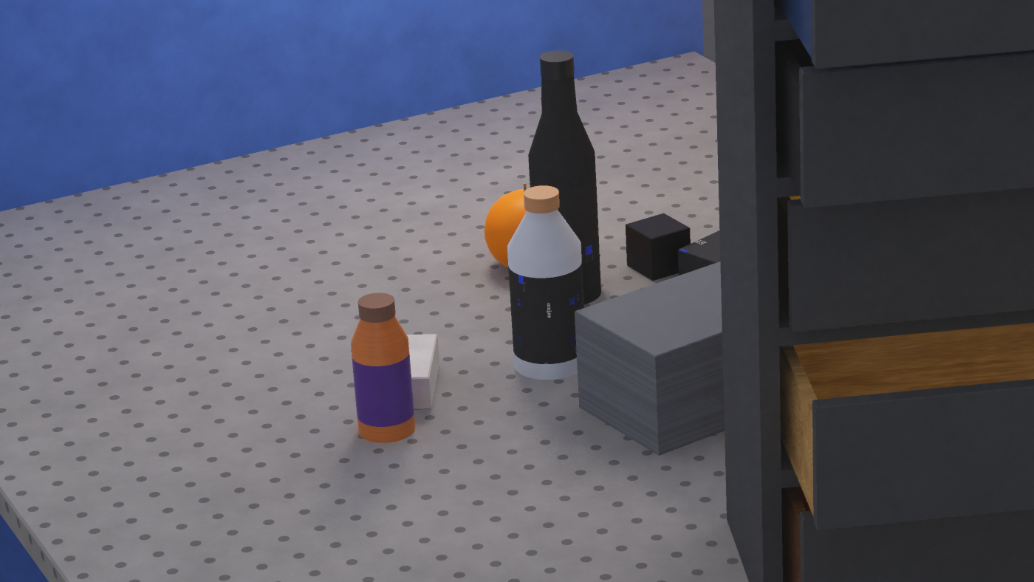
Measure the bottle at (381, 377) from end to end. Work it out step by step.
True size ~ 12.5 cm
Endpoints: (375, 293), (387, 441)
Size in the image = sqrt((387 - 375)**2 + (441 - 293)**2) = 148 px
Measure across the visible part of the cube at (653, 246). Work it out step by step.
True size ~ 5.6 cm
Endpoints: (627, 248), (686, 245)
Size in the image = sqrt((686 - 627)**2 + (248 - 245)**2) = 59 px
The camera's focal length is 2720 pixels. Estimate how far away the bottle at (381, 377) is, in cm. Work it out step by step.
Distance from the camera = focal length * true size / size in the image = 2720 * 12.5 / 148 = 229.7 cm
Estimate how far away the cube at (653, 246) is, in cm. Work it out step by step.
Distance from the camera = focal length * true size / size in the image = 2720 * 5.6 / 59 = 258.2 cm
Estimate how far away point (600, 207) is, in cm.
268.4
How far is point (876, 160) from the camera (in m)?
1.762
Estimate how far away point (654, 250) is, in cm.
250.7
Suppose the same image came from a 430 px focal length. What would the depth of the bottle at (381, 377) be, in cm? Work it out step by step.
Distance from the camera = focal length * true size / size in the image = 430 * 12.5 / 148 = 36.3 cm
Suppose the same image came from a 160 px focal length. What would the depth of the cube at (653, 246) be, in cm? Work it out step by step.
Distance from the camera = focal length * true size / size in the image = 160 * 5.6 / 59 = 15.2 cm
